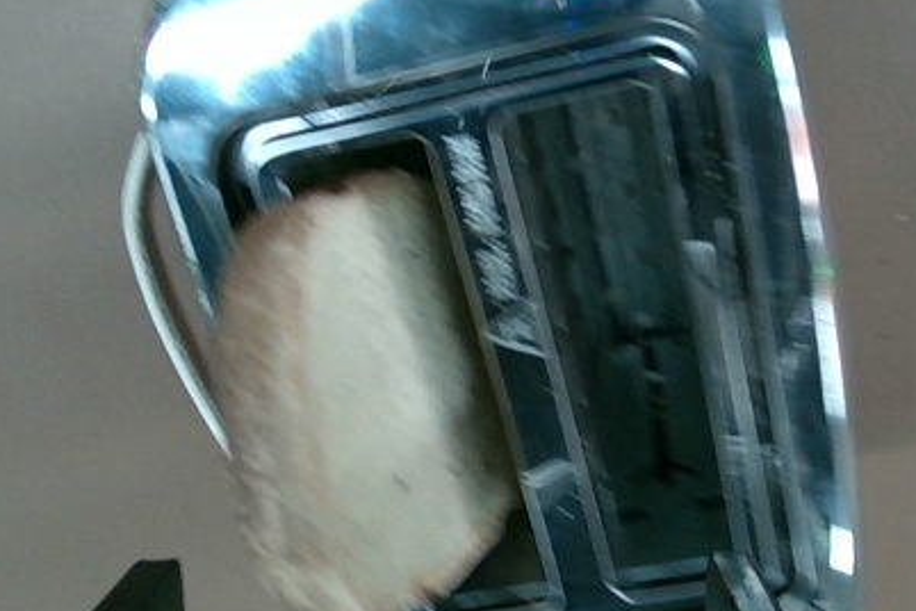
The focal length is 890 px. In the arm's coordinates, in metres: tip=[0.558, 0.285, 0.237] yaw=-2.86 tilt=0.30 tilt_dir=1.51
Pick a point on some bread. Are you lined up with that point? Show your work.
Bread: at (370, 454)
Going straight down, the gripper lands at: (489, 402)
Offset right in the image ≈ -0.022 m
Offset up in the image ≈ 0.005 m, after correcting for the viewing angle (in raw pixels, the point is below the landing spot)
Image right, in the arm's axes = (cos(yaw), sin(yaw)) = (cos(-2.86), sin(-2.86)) = (-0.961, -0.278)
Image up, in the arm's axes = (-sin(yaw), cos(yaw)) = (0.278, -0.961)
Move = offset right × image right + offset up × image up = -0.022 × (-0.961, -0.278) + 0.005 × (0.278, -0.961) = (0.023, 0.001) m
Target = tip + move = (0.558, 0.285) + (0.023, 0.001) = (0.581, 0.286) m
Length of the move = √(0.023² + 0.001²) = 0.023 m
Lined up (within 0.02 m)? 0.023 ≥ 0.02, so no
